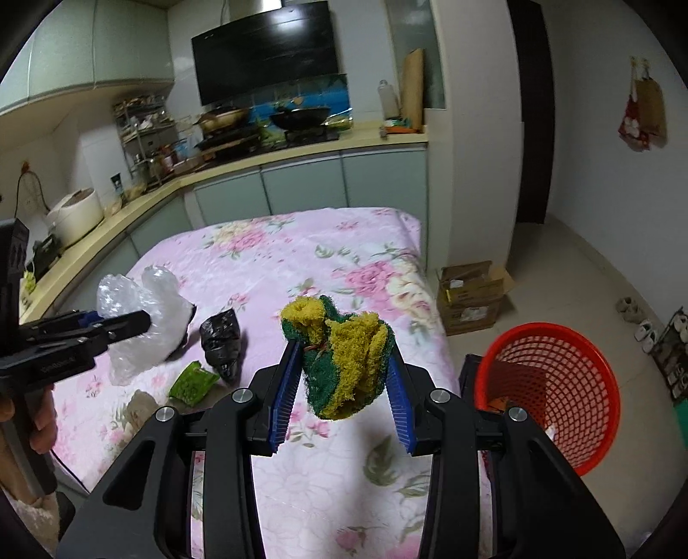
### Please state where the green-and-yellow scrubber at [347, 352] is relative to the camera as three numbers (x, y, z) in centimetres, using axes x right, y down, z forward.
(0.2, 2.7, 10.1)

